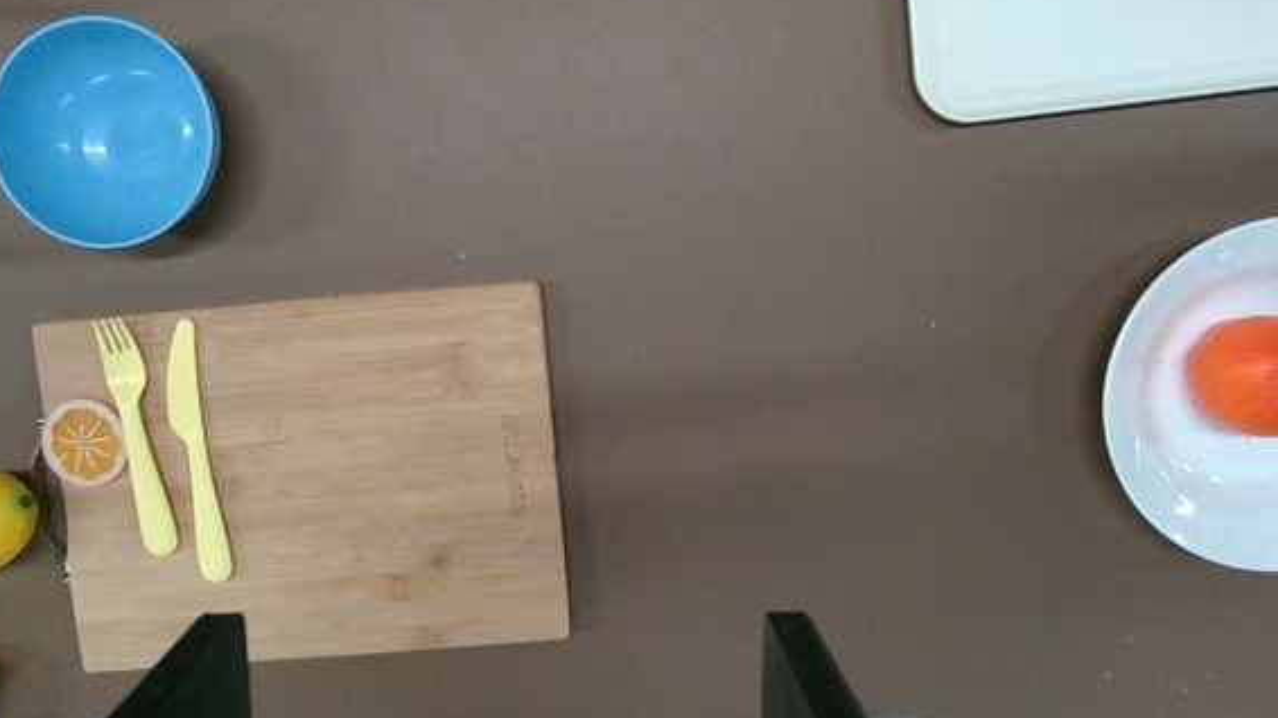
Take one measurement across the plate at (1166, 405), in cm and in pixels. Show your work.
Physical size ≈ 19.3 cm
Opposite edges: (1189, 251), (1189, 552)
Size in pixels = 552 - 251 = 301 px
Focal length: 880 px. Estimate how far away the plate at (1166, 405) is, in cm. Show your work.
Depth = focal length * physical size / size in pixels = 880 * 19.3 / 301 = 56.4 cm
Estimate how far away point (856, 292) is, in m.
0.563
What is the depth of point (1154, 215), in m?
0.556
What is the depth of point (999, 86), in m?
0.545
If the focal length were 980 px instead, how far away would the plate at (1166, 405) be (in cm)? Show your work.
Depth = focal length * physical size / size in pixels = 980 * 19.3 / 301 = 62.8 cm
